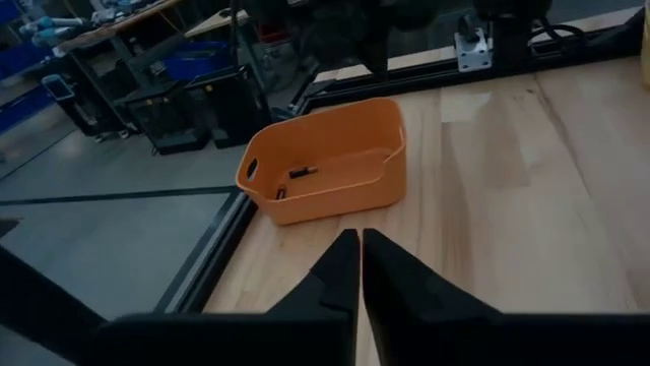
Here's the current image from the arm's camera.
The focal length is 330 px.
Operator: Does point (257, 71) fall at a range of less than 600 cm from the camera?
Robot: yes
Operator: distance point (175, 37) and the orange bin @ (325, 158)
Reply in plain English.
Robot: roughly 367.2 cm
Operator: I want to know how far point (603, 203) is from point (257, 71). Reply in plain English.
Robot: I'd say 334.5 cm.
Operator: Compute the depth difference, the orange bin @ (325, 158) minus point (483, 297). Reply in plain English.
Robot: That's about 19.6 cm.
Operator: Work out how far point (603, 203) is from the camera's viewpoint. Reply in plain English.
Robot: Roughly 30.8 cm.
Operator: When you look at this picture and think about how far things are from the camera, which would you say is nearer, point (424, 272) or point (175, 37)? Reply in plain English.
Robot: Point (424, 272) is nearer the lens.
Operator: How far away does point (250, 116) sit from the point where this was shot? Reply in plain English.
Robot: Around 248.9 cm.
